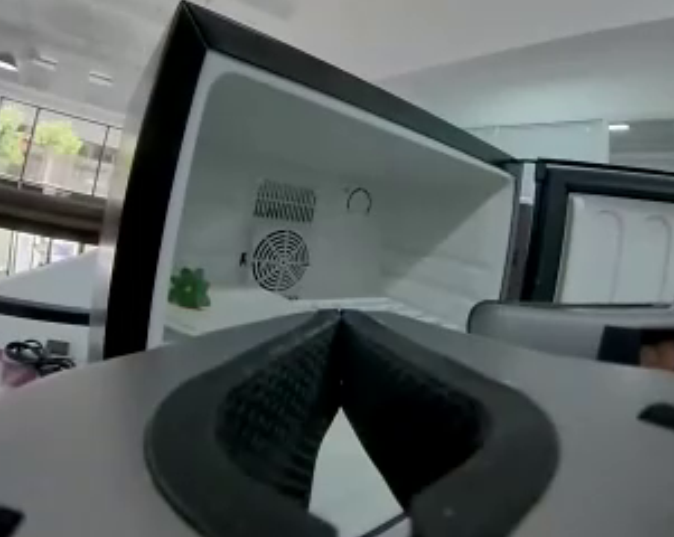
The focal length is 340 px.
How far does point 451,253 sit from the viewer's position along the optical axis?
0.444 m

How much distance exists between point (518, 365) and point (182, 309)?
11.39 inches

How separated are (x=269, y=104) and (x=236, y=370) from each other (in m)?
0.160

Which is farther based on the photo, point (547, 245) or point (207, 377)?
point (547, 245)

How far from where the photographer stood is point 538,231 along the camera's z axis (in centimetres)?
35.8

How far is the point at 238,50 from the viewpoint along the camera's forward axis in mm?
143

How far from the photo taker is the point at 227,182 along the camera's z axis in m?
0.368

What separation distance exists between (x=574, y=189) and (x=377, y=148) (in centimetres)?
23.8

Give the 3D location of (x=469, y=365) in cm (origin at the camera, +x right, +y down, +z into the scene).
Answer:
(3.0, 2.4, 7.9)

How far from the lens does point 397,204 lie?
0.504m

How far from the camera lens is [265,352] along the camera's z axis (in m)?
0.090

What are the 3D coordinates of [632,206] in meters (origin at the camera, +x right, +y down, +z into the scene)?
(0.330, -0.044, 0.307)

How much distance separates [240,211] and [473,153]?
0.265 metres

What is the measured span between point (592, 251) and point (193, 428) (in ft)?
1.347

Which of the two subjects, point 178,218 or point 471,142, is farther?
point 471,142

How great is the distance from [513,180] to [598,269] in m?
0.142

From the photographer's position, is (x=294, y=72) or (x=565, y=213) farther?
(x=565, y=213)

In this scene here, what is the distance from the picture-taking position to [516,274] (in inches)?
15.02

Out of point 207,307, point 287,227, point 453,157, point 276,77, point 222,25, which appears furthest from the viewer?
point 287,227

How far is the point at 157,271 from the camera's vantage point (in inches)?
6.20

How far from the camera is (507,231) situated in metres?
0.384

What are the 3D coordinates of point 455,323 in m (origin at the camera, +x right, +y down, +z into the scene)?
(0.151, 0.075, 0.441)

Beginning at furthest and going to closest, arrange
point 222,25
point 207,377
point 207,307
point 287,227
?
point 287,227
point 207,307
point 222,25
point 207,377
